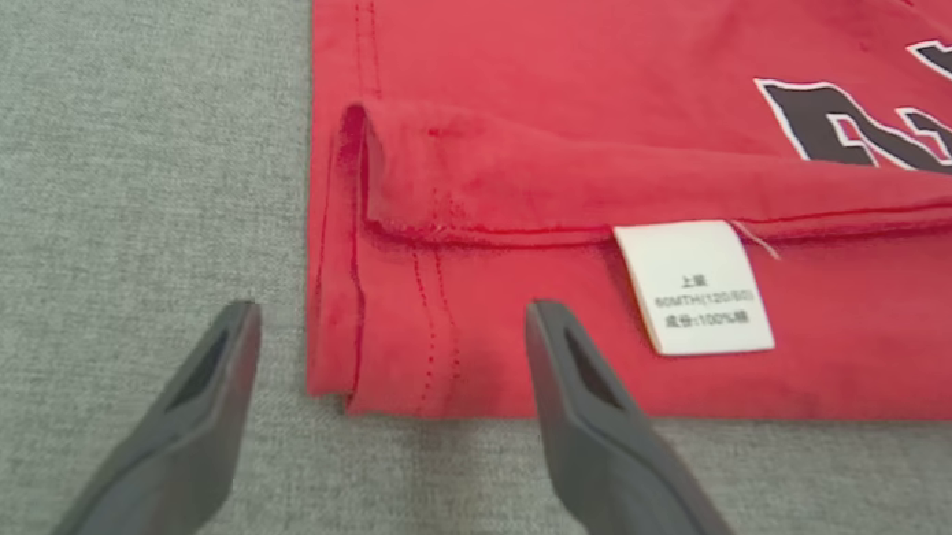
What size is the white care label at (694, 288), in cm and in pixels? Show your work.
Physical size ~ 2.9 cm
Endpoints: (673, 223), (716, 352)
Size in pixels = sqrt((716 - 673)**2 + (352 - 223)**2) = 136 px
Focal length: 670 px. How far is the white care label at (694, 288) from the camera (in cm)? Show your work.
Distance from the camera = focal length * physical size / size in pixels = 670 * 2.9 / 136 = 14.3 cm
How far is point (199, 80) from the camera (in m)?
0.161
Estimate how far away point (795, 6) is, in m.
0.233
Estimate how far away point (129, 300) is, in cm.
12.5
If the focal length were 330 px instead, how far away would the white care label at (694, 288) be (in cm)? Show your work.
Distance from the camera = focal length * physical size / size in pixels = 330 * 2.9 / 136 = 7.0 cm
